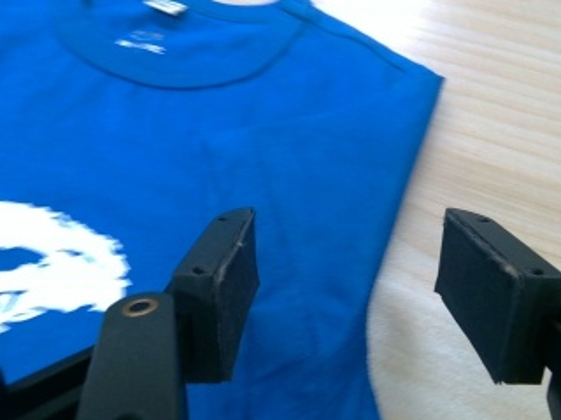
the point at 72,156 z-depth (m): 0.157
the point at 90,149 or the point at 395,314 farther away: point at 90,149
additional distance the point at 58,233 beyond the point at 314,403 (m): 0.031
